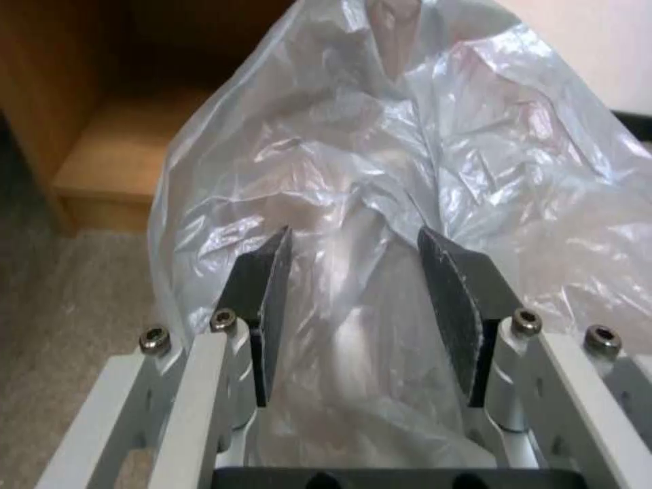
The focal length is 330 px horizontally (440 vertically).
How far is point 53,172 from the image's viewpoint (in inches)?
15.38

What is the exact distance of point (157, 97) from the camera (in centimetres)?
49.3

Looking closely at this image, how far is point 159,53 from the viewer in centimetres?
54.9

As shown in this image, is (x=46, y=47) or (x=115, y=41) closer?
(x=46, y=47)

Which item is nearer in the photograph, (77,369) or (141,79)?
(77,369)

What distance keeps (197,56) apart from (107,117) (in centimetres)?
17.3

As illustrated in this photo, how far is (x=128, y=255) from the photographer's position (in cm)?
43.0

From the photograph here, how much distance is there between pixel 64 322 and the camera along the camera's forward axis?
1.235 feet

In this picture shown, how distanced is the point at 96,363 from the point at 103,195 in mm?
150

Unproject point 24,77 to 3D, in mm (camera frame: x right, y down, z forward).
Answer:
(-310, -128, 338)

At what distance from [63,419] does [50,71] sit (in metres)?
0.287

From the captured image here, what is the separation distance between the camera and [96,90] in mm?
461

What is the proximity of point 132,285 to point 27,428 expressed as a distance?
14.2cm

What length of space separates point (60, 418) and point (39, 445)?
0.022m

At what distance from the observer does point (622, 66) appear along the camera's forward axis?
68.4 cm

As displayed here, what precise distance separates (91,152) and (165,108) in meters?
0.109

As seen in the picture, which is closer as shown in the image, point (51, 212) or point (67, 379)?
point (67, 379)

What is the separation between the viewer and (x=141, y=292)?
409 mm

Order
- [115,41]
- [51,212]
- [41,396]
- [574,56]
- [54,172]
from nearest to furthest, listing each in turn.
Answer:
[41,396] < [54,172] < [51,212] < [115,41] < [574,56]

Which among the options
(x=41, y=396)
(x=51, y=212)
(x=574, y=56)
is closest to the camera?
(x=41, y=396)

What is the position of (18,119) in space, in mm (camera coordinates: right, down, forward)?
(-315, -95, 336)

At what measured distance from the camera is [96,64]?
1.494ft

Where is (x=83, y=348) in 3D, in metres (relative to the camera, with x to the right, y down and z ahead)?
(-0.272, 0.089, 0.367)
